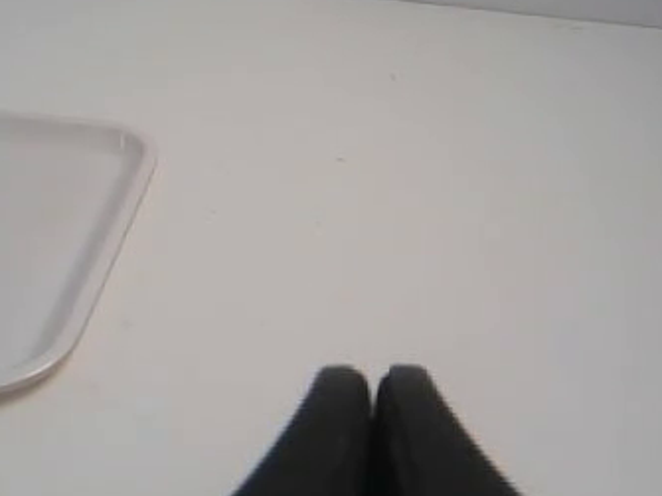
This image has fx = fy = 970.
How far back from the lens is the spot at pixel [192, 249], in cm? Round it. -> Looks like 44 cm.
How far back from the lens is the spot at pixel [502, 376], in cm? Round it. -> Looks like 39 cm.
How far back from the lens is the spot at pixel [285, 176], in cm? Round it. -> Looks like 50 cm.
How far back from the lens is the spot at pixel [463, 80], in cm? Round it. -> Looks like 61 cm.
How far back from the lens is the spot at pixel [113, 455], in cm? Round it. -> Looks like 34 cm.
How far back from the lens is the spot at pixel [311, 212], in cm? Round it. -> Looks like 47 cm.
